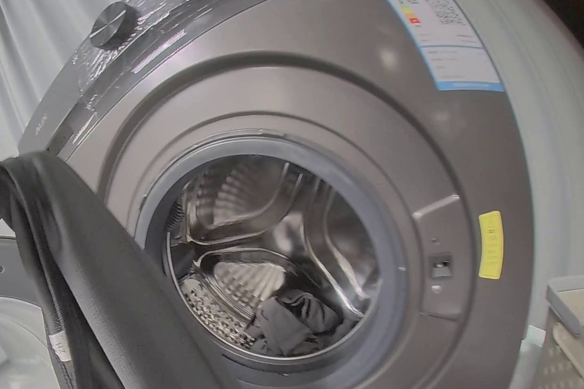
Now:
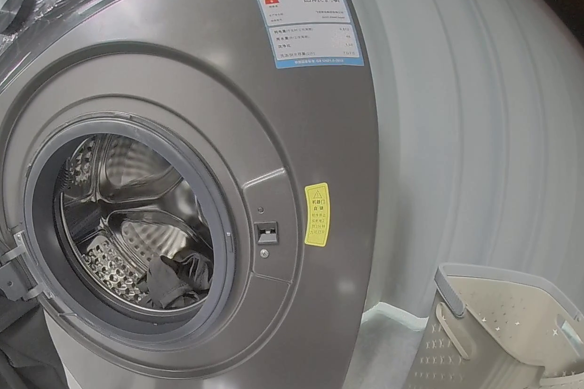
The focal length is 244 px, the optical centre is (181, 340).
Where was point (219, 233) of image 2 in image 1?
[391, 267]
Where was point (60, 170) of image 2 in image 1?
[174, 202]
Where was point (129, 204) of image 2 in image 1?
[224, 244]
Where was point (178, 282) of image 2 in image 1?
[299, 326]
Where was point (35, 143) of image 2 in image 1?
[151, 171]
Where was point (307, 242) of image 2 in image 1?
[481, 274]
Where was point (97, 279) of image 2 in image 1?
[205, 325]
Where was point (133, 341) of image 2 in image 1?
out of view
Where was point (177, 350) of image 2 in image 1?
out of view
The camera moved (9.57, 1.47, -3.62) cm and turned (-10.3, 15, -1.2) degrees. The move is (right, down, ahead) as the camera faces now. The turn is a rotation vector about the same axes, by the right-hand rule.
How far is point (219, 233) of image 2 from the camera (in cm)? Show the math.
Match in image 1: (391, 267)
Lens distortion: too large to triangulate
Depth by eye ~ 22.7 cm
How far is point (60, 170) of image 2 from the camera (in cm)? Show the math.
Match in image 1: (174, 202)
Lens distortion: too large to triangulate
Depth by eye ~ 28.3 cm
